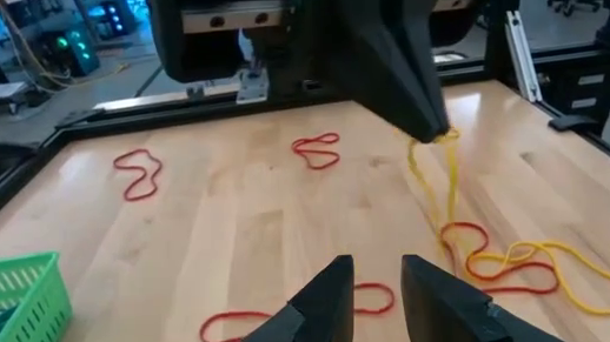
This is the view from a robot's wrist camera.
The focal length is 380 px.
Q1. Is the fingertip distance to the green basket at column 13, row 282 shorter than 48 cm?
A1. Yes

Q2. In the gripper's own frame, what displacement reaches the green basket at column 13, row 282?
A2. Left by 27.1 cm; down by 9.9 cm; forward by 16.3 cm

